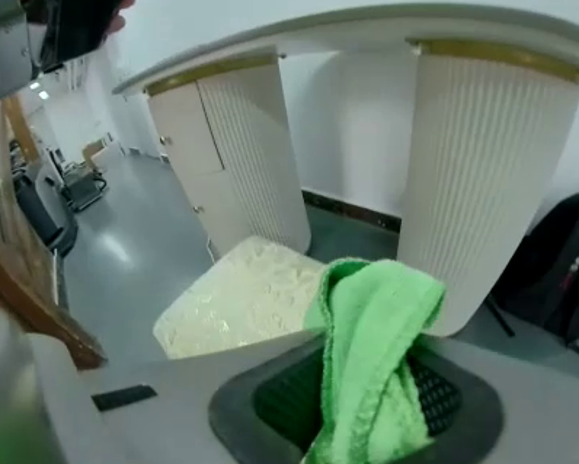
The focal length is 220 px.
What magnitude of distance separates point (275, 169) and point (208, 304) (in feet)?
1.51

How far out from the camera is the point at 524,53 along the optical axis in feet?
0.36

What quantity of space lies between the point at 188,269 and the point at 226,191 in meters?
0.57

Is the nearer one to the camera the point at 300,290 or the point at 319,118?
the point at 300,290

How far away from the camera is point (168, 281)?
1018 mm

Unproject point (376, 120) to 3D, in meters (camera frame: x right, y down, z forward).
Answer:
(0.290, -0.406, 0.688)

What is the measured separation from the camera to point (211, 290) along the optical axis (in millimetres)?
350

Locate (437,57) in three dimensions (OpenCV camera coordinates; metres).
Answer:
(0.184, -0.246, 0.205)

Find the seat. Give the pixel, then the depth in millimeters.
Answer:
(242, 290), 335 millimeters

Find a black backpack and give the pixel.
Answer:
(573,262)

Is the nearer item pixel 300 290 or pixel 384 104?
pixel 300 290

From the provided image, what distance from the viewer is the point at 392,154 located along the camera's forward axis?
0.72 m

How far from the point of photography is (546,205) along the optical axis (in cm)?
37.9

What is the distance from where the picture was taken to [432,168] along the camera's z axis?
0.980 ft

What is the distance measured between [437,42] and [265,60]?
44.7 centimetres

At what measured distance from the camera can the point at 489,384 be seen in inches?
1.60

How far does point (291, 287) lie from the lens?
0.32 metres

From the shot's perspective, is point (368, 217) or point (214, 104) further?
point (368, 217)

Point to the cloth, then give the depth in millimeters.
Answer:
(365, 364), 76 millimeters

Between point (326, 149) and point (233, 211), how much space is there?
1.637ft
